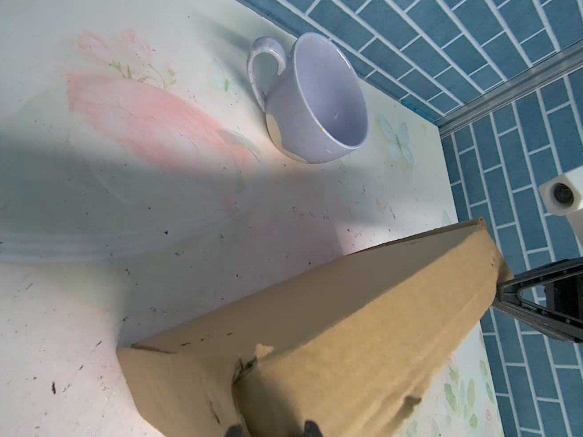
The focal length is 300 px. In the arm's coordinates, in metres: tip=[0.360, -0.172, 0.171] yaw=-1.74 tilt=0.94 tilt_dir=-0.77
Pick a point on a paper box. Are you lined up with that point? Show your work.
Paper box: pixel (330, 348)
Where the gripper would land if it went straight down: (271, 427)
Offset right in the picture ≈ 0.021 m
Offset up in the picture ≈ 0.022 m
Picture right, in the arm's axes = (cos(yaw), sin(yaw)) = (cos(-1.74), sin(-1.74)) = (-0.168, -0.986)
Picture up, in the arm's axes = (-sin(yaw), cos(yaw)) = (0.986, -0.168)
Move = offset right × picture right + offset up × picture up = 0.021 × (-0.168, -0.986) + 0.022 × (0.986, -0.168) = (0.018, -0.024) m
Goal = tip + move = (0.360, -0.172) + (0.018, -0.024) = (0.378, -0.196) m
Length of the move = √(0.018² + (-0.024)²) = 0.030 m
Lined up (within 0.02 m)? 0.030 ≥ 0.02, so no
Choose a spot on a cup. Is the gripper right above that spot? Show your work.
Cup: pixel (336, 111)
Where the gripper would land if it went straight down: (271, 427)
Offset right in the picture ≈ 0.188 m
Offset up in the picture ≈ 0.279 m
Picture right, in the arm's axes = (cos(yaw), sin(yaw)) = (cos(-1.74), sin(-1.74)) = (-0.168, -0.986)
Picture up, in the arm's axes = (-sin(yaw), cos(yaw)) = (0.986, -0.168)
Move = offset right × picture right + offset up × picture up = 0.188 × (-0.168, -0.986) + 0.279 × (0.986, -0.168) = (0.244, -0.232) m
Goal = tip + move = (0.360, -0.172) + (0.244, -0.232) = (0.604, -0.404) m
Length of the move = √(0.244² + (-0.232)²) = 0.337 m
Lined up (within 0.02 m)? 0.337 ≥ 0.02, so no
